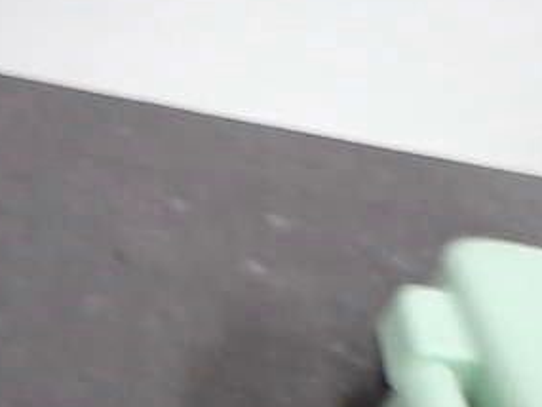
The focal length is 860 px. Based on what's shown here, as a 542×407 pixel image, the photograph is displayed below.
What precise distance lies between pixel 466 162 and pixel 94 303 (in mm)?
428

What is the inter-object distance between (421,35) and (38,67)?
29.9cm

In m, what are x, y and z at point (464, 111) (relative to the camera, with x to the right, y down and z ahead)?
(0.162, -0.077, 0.726)

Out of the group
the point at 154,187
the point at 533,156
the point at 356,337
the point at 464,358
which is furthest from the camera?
the point at 533,156

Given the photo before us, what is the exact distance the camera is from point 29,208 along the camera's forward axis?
48.8cm

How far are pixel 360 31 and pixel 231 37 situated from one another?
10.1cm

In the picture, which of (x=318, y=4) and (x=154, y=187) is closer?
(x=154, y=187)

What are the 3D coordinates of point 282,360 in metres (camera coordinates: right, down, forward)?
(0.005, 0.074, 0.401)

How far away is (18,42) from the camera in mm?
676

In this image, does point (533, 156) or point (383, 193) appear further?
point (533, 156)

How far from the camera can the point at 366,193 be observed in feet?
2.06

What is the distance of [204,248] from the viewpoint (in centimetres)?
49.0

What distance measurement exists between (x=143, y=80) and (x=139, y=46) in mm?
27

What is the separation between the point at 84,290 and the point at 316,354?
0.12 m

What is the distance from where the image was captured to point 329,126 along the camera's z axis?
726 mm

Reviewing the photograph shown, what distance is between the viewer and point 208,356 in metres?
0.39

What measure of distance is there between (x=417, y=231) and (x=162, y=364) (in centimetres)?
25.6

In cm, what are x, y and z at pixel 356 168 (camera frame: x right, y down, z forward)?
(6.6, -2.7, 67.1)

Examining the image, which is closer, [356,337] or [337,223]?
[356,337]

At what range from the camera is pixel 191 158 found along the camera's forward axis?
617 mm

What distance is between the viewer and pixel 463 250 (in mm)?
348

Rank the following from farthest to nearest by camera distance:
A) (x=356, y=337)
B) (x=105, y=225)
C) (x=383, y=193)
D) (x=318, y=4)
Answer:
(x=318, y=4), (x=383, y=193), (x=105, y=225), (x=356, y=337)

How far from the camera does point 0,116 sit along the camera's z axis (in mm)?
607
